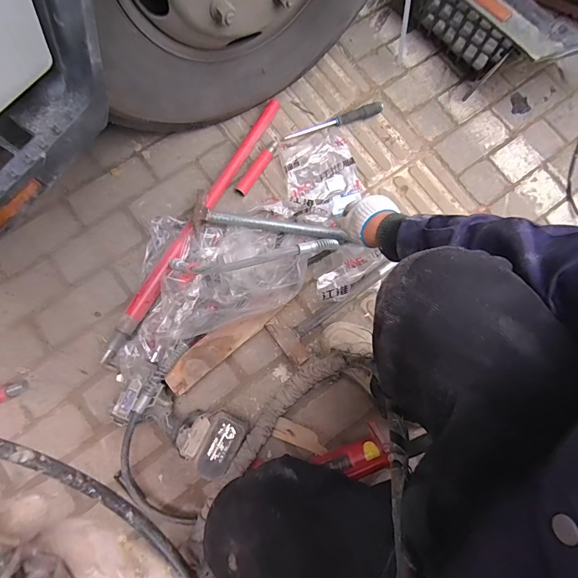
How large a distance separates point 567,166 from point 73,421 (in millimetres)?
1277

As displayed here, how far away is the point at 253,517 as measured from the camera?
1.497ft

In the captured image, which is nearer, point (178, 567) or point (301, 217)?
point (178, 567)

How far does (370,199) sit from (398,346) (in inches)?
15.38

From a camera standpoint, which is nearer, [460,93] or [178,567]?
[178,567]

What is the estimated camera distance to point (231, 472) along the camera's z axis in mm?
657

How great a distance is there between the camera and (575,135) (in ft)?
2.90

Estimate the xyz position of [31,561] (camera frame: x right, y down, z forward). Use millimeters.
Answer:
(-99, 105, 138)

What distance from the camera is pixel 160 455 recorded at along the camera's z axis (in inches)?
28.84

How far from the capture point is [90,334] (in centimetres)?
77.5

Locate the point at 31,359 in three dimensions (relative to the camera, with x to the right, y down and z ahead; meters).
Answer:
(-0.543, 0.150, 0.753)

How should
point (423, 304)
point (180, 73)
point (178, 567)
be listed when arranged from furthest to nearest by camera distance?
point (180, 73), point (178, 567), point (423, 304)

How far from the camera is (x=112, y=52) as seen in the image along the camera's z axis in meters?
0.54

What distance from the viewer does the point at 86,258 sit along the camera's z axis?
80.4cm

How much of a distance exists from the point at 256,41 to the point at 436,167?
0.50 meters

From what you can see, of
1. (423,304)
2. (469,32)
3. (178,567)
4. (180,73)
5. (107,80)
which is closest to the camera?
(423,304)

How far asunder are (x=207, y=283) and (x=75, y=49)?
0.48 metres

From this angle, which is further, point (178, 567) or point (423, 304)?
point (178, 567)

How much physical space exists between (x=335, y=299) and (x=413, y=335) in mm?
448

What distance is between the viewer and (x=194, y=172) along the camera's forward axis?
839 millimetres

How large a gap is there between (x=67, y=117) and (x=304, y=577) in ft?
1.90

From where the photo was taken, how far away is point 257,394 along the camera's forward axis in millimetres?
755

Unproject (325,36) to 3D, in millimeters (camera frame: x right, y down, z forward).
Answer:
(82, -562, 795)
